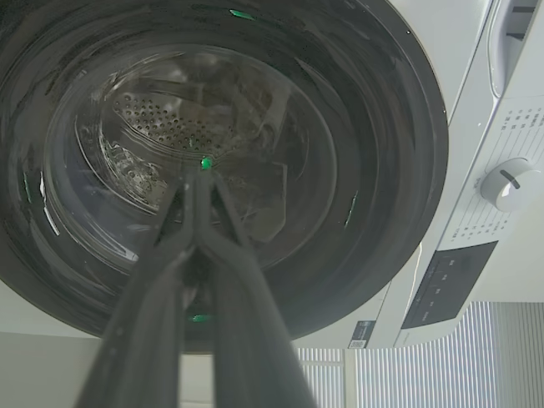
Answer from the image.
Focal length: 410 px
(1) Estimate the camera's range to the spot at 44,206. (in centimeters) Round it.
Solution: 43
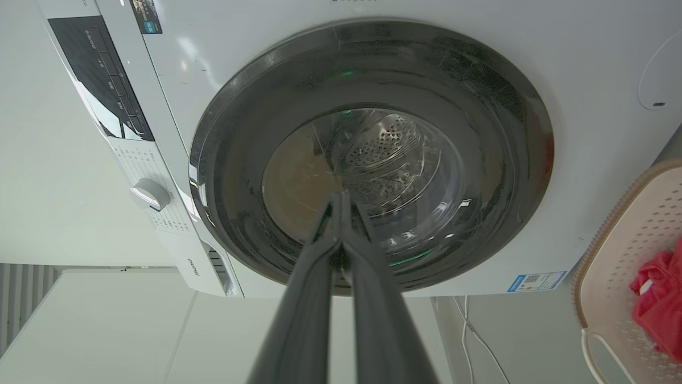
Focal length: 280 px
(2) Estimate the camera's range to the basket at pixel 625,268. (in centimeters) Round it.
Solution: 41
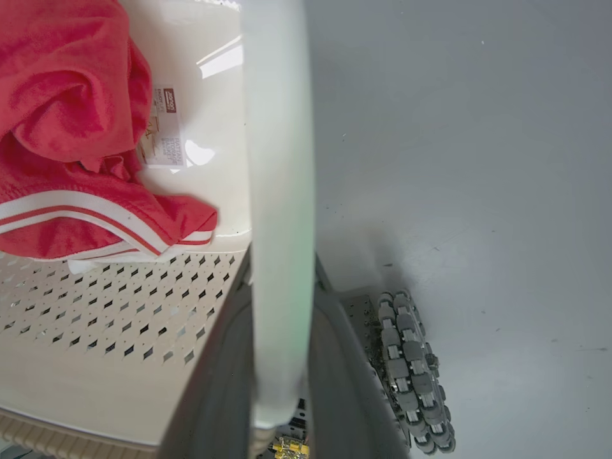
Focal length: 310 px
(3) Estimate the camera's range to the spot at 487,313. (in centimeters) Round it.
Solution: 53
